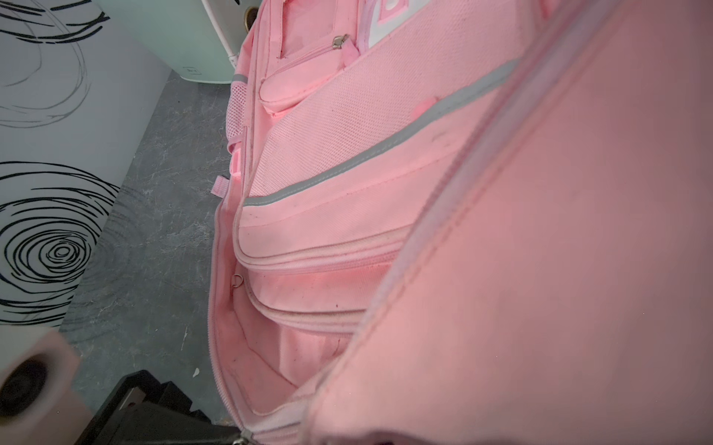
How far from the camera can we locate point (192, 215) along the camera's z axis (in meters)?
0.345

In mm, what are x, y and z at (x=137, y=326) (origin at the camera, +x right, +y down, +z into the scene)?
(-286, 128, 335)

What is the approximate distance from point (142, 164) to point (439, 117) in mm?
524

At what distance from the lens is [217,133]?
0.356 metres

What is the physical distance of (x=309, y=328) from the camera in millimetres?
122

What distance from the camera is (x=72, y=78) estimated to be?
16.15 inches

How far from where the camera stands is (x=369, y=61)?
0.129 metres

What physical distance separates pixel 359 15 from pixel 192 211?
12.17 inches

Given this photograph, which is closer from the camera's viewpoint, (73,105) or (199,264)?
(199,264)

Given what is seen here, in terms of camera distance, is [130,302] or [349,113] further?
[130,302]

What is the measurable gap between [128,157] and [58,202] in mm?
120

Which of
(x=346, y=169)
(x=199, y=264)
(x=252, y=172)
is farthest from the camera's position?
(x=199, y=264)

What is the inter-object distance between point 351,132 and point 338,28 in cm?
10.3

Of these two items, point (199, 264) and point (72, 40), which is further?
point (72, 40)

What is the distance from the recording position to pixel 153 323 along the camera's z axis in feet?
1.061

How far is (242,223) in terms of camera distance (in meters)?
0.173

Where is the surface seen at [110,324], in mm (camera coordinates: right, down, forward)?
(-351, 136, 364)

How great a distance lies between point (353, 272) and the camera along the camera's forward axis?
0.115 m

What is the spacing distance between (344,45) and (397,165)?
0.114 meters

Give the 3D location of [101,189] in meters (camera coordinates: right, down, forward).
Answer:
(-0.445, -0.060, 0.445)

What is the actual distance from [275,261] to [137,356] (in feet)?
1.072

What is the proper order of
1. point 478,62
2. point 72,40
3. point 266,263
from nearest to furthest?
point 478,62 → point 266,263 → point 72,40

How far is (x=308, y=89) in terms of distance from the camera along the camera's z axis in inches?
7.05
